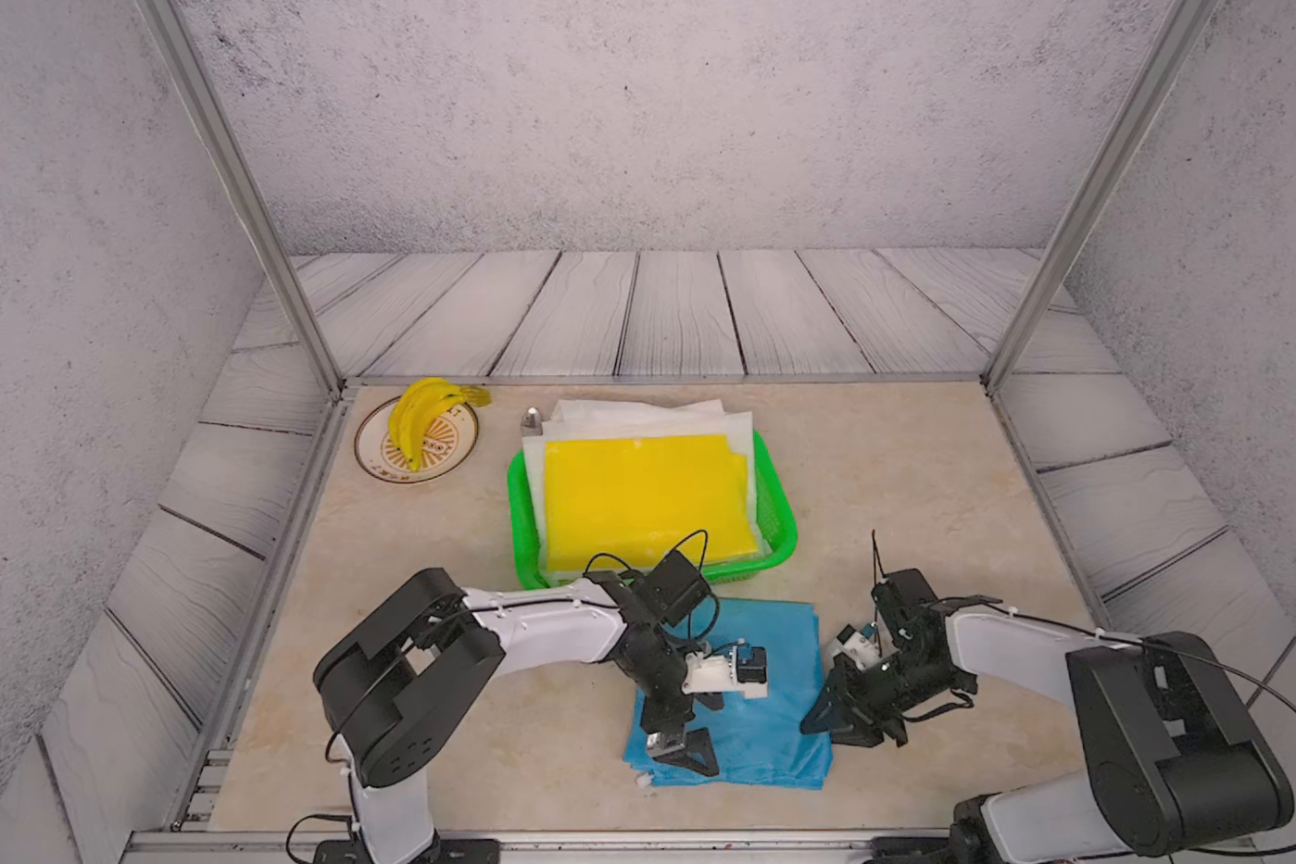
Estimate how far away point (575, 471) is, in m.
0.99
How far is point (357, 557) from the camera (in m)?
1.02
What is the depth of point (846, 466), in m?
1.12
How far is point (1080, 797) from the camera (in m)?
0.52
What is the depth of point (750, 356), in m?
1.24
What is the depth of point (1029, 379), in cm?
118.7
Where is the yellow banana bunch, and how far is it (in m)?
(421, 400), 1.124 m
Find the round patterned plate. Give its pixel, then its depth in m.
(450, 440), 1.146 m
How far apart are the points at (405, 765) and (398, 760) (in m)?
0.01
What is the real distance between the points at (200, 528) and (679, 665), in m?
0.63
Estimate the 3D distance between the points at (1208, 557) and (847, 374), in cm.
58.2
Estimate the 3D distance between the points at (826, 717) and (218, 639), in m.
0.79
